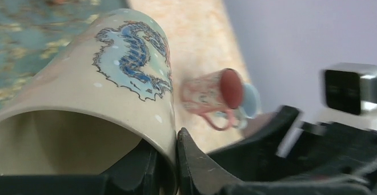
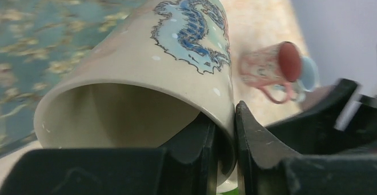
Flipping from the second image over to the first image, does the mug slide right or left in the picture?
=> left
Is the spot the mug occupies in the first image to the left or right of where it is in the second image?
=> left
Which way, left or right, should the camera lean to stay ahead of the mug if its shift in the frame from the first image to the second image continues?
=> right
